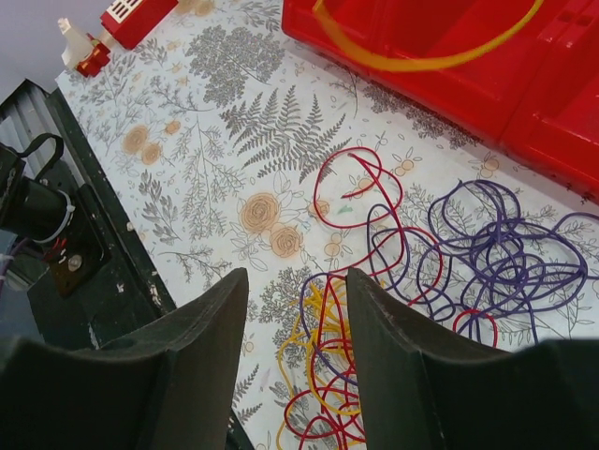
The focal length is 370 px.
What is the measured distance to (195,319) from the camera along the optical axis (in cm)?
9.0

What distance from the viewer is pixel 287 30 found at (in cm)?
36.0

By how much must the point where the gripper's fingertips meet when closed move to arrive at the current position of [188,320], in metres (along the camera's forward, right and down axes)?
(-0.059, -0.026, 0.003)

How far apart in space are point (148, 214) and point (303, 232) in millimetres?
182

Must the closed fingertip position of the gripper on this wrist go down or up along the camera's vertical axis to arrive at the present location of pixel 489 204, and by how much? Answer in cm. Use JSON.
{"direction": "up", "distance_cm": 3.7}

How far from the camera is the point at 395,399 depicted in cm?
7.4

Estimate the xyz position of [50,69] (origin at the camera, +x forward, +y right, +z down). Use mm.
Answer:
(600, -413, -263)

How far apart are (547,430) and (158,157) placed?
43.2 cm

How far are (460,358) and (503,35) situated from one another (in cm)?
33.0

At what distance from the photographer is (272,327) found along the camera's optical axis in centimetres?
29.1

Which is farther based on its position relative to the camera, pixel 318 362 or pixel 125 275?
pixel 125 275

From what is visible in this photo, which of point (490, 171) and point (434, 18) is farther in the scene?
point (434, 18)

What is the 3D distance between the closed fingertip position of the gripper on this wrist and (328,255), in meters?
0.15

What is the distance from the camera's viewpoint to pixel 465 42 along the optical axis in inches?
12.30

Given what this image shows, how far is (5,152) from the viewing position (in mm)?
348

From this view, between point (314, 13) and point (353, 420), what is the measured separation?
33.4cm

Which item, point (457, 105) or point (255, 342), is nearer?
point (457, 105)

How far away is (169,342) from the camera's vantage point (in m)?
0.07

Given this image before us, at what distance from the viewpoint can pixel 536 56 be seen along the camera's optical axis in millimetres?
211

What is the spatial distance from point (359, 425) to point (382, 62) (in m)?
0.27

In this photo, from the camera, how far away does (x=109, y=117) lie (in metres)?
0.48

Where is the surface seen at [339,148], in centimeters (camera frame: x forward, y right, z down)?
(32.6, 3.5, -7.1)

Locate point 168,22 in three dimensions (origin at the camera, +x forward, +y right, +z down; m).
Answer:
(0.505, -0.182, -0.286)

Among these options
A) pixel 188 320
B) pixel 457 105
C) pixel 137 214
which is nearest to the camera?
pixel 188 320

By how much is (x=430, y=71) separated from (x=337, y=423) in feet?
0.84

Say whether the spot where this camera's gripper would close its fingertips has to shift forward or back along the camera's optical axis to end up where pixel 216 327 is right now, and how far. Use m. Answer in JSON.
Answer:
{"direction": "back", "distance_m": 0.055}

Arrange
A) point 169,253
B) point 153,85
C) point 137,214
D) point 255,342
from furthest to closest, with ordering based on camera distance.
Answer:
point 153,85 → point 137,214 → point 169,253 → point 255,342
